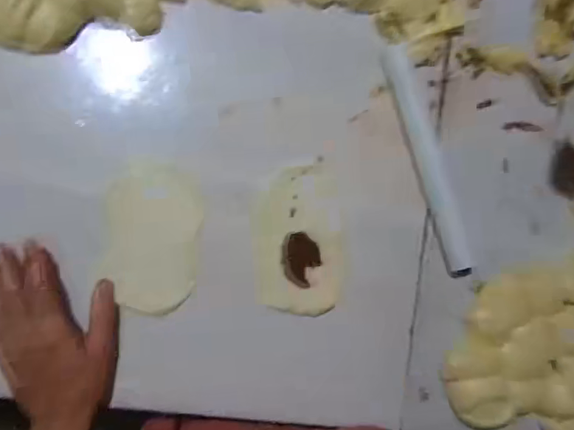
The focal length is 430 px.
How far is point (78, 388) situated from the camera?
36.4cm

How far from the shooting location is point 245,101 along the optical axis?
1.485 ft

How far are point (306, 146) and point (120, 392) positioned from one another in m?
0.305

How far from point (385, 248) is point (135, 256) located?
0.844 ft

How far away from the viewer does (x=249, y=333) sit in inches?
17.71

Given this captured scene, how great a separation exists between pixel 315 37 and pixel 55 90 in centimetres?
26.1

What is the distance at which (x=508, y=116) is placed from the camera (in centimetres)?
47.8

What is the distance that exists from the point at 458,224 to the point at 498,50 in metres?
0.189

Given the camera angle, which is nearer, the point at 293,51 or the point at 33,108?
the point at 33,108

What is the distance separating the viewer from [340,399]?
45.5 cm

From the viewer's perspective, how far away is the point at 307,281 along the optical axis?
0.428 meters

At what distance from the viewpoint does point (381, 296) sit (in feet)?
1.529

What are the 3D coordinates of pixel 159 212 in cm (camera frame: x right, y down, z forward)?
(-12.9, -0.2, 42.9)

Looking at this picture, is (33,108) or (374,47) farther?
(374,47)

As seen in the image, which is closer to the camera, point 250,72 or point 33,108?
point 33,108

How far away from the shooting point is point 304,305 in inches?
16.66

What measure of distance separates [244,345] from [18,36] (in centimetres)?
36.7

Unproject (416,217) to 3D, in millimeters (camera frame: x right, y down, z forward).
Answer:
(133, 2, 458)

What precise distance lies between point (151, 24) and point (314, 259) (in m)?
0.279

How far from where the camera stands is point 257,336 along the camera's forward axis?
0.452m

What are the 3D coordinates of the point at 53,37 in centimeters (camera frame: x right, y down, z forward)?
(-21.7, -16.4, 38.5)
